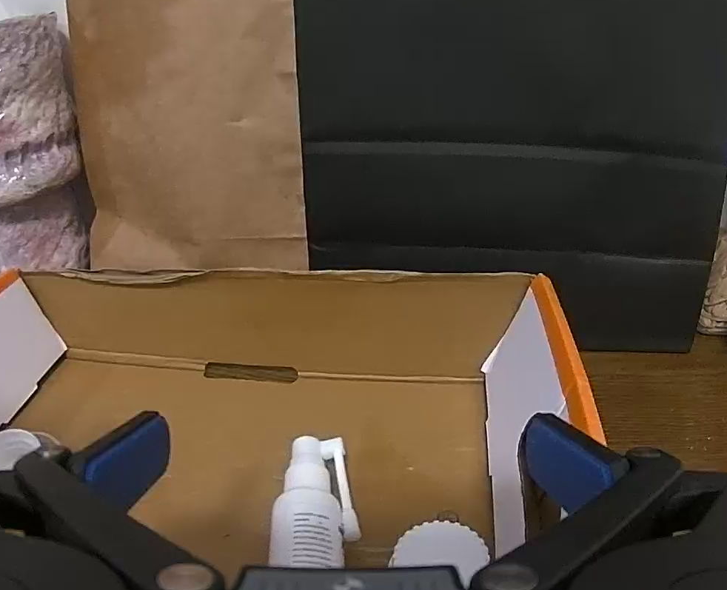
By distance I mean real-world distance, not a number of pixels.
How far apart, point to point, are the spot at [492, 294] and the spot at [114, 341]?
239 millimetres

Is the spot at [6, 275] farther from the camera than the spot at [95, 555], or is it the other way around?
the spot at [6, 275]

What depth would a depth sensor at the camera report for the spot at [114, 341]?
336 millimetres

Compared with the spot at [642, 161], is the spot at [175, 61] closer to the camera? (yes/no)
no

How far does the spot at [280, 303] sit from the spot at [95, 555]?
245 millimetres

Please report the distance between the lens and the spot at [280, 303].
303 millimetres

